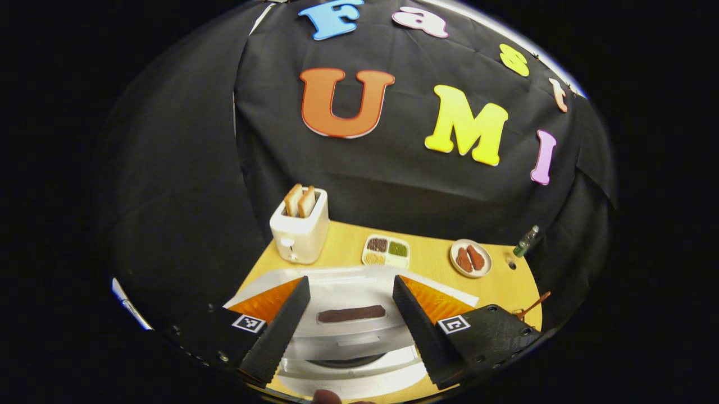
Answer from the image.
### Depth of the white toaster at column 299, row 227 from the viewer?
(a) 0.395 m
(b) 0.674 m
(a) 0.395 m

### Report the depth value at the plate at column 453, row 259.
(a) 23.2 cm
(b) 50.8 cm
(b) 50.8 cm

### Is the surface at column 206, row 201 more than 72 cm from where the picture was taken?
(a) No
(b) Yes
(a) No

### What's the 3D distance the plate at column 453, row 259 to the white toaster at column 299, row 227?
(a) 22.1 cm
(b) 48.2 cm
(b) 48.2 cm

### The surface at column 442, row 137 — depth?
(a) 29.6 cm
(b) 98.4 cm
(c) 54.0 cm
(c) 54.0 cm

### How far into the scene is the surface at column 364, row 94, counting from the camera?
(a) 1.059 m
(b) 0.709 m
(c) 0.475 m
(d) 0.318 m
(c) 0.475 m

